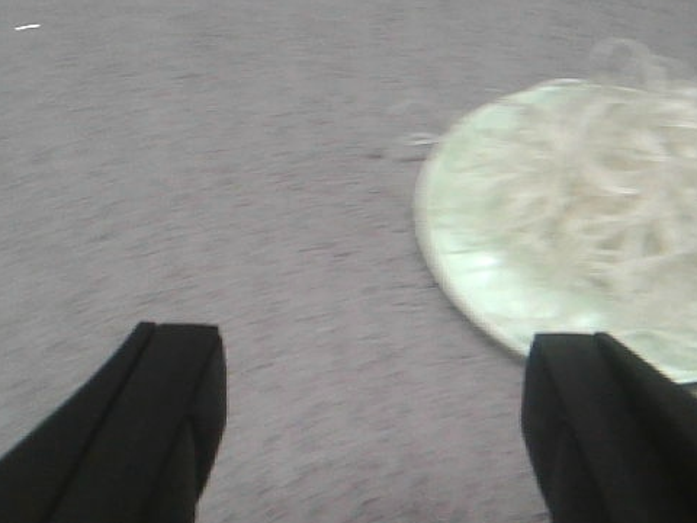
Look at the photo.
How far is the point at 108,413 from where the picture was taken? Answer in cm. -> 9.0 cm.
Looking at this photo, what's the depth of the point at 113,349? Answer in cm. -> 32.9 cm.
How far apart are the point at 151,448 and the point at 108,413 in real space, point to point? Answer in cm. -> 0.9 cm.
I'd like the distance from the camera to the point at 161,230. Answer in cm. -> 37.1 cm.
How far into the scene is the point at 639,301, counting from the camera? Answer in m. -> 0.303 m.
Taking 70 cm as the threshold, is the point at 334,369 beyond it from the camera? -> No.
